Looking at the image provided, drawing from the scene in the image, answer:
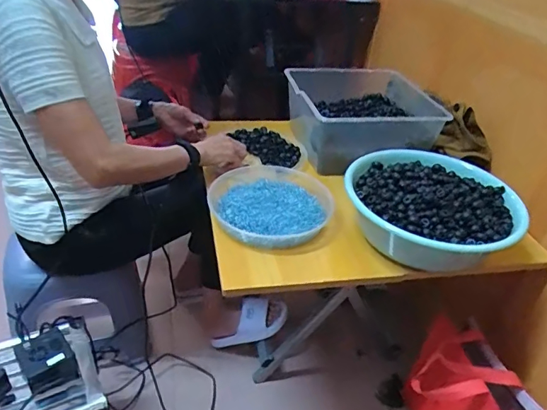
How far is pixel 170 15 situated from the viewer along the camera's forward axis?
1036mm

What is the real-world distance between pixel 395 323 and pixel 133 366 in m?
0.619

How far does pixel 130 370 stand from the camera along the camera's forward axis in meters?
1.029

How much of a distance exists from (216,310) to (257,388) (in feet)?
0.659

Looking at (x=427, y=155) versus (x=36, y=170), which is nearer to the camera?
(x=36, y=170)

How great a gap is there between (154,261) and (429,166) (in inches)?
30.64

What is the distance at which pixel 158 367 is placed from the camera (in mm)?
1033

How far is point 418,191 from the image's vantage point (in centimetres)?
72.5

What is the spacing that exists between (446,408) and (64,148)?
915mm

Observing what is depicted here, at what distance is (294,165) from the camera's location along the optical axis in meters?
0.922

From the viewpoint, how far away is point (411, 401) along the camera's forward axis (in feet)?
3.465

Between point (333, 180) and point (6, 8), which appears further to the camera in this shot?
point (333, 180)

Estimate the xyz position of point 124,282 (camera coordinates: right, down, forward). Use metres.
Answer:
(-0.299, 0.155, 0.929)

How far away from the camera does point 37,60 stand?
0.551m

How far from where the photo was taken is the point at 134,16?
3.231ft

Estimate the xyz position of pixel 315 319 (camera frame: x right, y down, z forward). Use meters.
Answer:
(0.088, 0.242, 0.978)

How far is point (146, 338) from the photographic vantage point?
1.057 metres

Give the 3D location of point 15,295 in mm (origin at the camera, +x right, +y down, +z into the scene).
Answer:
(-483, 170, 868)

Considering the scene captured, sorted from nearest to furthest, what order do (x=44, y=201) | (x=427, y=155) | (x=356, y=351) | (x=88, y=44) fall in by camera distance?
1. (x=88, y=44)
2. (x=44, y=201)
3. (x=427, y=155)
4. (x=356, y=351)

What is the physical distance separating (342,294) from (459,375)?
0.865 ft

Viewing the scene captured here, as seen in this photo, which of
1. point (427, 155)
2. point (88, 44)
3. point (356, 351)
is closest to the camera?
point (88, 44)

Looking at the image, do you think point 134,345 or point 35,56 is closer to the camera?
point 35,56

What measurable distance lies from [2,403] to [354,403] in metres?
0.713
